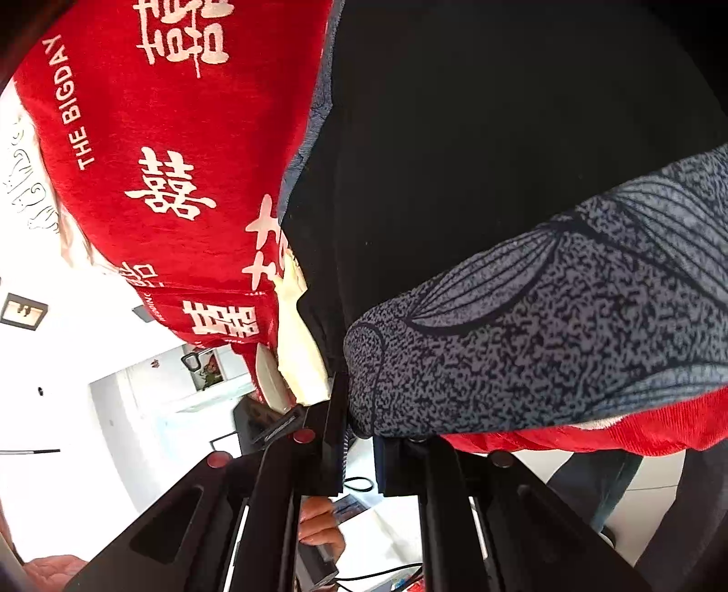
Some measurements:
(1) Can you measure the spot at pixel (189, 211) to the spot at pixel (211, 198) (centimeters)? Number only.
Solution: 7.0
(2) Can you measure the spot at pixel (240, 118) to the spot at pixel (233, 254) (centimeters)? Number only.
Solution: 42.5
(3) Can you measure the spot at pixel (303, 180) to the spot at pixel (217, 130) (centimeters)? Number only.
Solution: 17.7
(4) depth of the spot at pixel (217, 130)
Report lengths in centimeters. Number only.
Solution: 33.4
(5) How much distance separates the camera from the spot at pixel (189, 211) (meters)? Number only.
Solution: 0.495
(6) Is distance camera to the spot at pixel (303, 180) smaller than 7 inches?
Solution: no
